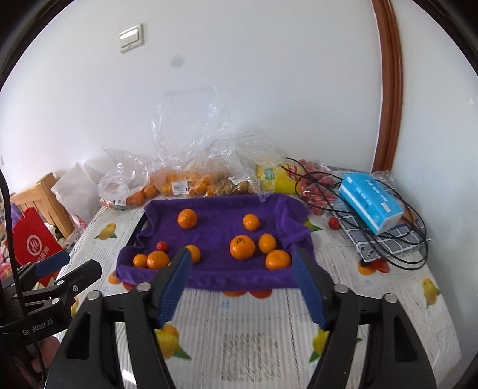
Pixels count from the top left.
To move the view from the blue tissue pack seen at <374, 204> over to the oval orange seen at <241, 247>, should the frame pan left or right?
left
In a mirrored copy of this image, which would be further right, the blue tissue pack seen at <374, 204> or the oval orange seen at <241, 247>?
the oval orange
